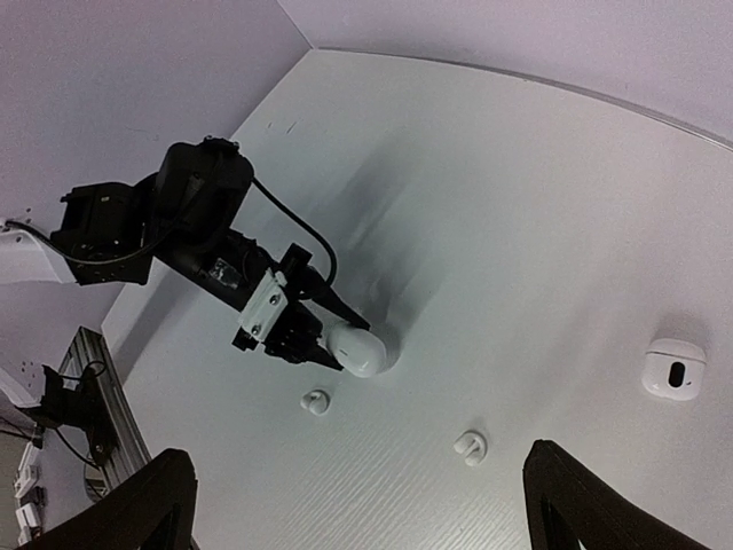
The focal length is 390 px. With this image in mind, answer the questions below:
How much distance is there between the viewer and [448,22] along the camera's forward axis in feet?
1.475

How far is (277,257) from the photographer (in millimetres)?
492

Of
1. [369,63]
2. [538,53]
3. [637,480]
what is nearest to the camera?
[637,480]

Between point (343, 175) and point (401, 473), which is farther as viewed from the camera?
point (343, 175)

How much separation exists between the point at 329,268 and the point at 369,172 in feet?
0.438

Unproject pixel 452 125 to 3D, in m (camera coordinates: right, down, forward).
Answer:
(0.115, -0.182, 0.446)

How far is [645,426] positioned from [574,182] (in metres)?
0.236

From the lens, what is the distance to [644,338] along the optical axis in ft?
0.854

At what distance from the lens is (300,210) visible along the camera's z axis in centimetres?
50.9

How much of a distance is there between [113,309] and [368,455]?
0.596 meters

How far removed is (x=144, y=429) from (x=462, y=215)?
51.9 cm

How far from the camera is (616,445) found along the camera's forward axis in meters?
0.240

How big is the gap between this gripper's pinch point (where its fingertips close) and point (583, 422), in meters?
0.252

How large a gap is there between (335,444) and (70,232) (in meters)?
0.307

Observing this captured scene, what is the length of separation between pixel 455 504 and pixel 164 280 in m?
0.553

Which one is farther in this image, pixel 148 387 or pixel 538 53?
pixel 148 387

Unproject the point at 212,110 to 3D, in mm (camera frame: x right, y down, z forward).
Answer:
(-275, -311, 663)

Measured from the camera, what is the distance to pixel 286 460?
369mm

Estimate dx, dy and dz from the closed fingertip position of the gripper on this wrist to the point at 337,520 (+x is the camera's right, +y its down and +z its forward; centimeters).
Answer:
(-1.9, 17.6, 22.5)

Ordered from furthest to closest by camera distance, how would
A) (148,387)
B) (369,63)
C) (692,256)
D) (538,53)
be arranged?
(369,63) → (148,387) → (538,53) → (692,256)

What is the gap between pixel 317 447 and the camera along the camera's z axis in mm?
360

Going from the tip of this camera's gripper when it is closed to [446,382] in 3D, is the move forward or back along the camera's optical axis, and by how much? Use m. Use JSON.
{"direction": "forward", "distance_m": 0.237}

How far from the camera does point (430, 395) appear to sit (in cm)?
33.2

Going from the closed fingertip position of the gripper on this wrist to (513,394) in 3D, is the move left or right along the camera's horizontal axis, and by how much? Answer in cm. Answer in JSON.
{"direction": "right", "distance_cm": 12.8}

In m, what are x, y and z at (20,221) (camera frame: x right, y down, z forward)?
(-0.301, -0.048, 0.258)

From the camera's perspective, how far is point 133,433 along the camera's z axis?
0.499 m

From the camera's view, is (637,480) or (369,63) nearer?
(637,480)
